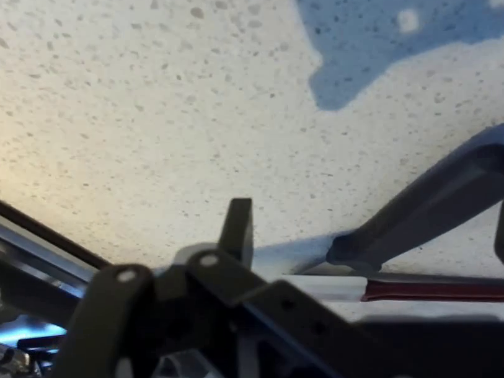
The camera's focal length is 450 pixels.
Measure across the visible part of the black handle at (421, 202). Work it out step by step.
True size: about 2.9 cm
Edge pixels: (411, 184), (441, 234)
Size in pixels = sqrt((441 - 411)^2 + (234 - 184)^2) = 58 px
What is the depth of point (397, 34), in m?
0.159
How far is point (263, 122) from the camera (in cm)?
19.7
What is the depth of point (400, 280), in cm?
31.6
